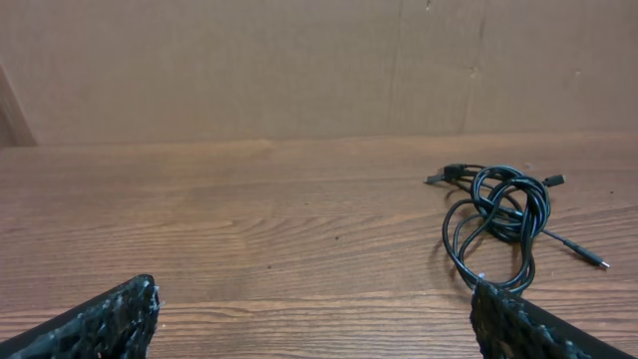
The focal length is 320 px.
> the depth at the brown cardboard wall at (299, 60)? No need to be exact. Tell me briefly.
Roughly 560 mm.
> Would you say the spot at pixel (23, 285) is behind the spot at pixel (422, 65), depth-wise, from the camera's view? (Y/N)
N.
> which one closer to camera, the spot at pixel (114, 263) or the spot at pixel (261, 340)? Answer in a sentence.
The spot at pixel (261, 340) is closer to the camera.
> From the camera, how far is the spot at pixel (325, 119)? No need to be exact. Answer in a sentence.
It's about 612 mm away.
